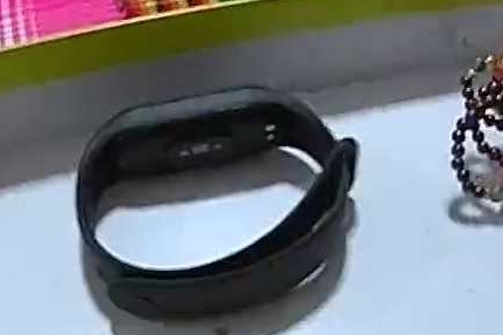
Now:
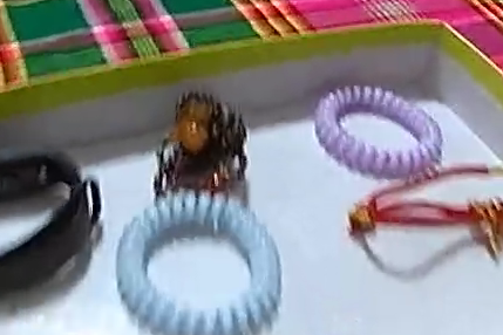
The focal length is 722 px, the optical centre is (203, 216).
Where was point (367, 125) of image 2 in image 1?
out of view
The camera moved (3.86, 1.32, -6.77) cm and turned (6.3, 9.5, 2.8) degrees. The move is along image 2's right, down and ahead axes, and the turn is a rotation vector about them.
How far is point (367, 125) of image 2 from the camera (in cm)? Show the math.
In image 1: out of view, so can't triangulate
Depth ≈ 30.2 cm
